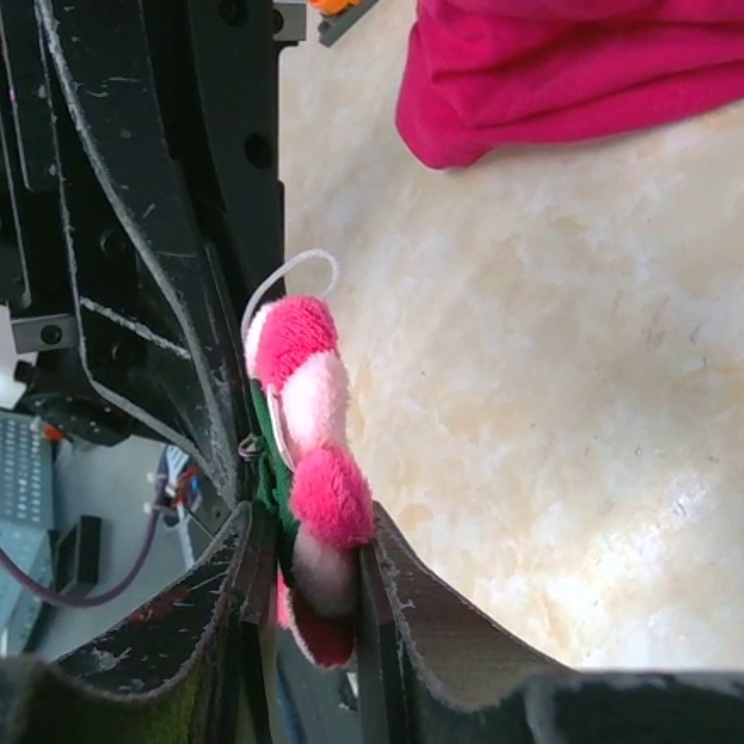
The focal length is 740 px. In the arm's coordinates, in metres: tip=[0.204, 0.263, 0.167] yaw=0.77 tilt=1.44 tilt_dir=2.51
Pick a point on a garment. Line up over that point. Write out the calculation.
Garment: pixel (533, 72)
Where the gripper would land: (712, 618)
Gap right in the picture ≈ -0.005 m
Gap up in the picture ≈ 0.240 m
Picture right, in the arm's axes = (cos(yaw), sin(yaw)) = (cos(0.77), sin(0.77)) = (0.718, 0.696)
Picture up, in the arm's axes = (-sin(yaw), cos(yaw)) = (-0.696, 0.718)
Move = gap right × picture right + gap up × picture up = -0.005 × (0.718, 0.696) + 0.240 × (-0.696, 0.718) = (-0.171, 0.169) m
New position = tip + move = (0.204, 0.263) + (-0.171, 0.169) = (0.033, 0.432) m
Distance to move = √((-0.171)² + 0.169²) = 0.240 m
Lined up before moving (within 0.02 m)? 0.240 ≥ 0.02, so no
